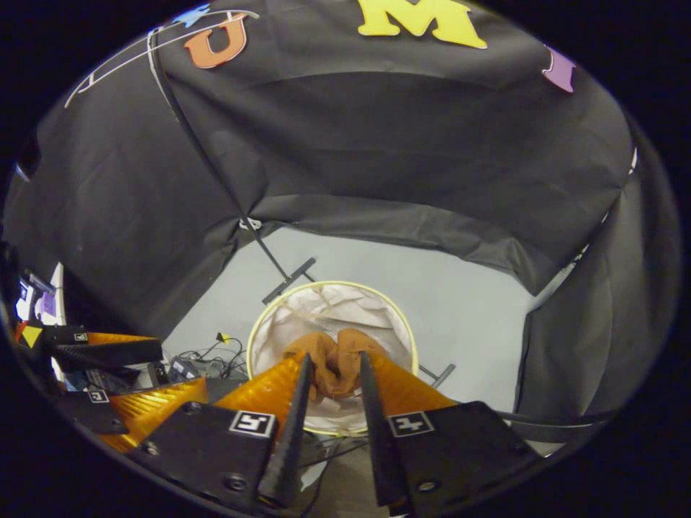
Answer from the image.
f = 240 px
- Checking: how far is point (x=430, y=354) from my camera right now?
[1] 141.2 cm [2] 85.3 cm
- 2
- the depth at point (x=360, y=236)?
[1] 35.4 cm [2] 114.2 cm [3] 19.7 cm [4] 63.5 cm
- 2
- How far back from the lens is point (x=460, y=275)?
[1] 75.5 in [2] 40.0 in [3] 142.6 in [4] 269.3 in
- 2
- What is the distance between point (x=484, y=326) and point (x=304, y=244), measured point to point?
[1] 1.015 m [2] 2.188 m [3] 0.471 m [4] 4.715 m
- 1
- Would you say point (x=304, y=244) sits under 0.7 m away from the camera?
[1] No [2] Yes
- 1
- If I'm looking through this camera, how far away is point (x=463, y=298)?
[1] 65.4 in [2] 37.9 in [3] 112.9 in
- 2
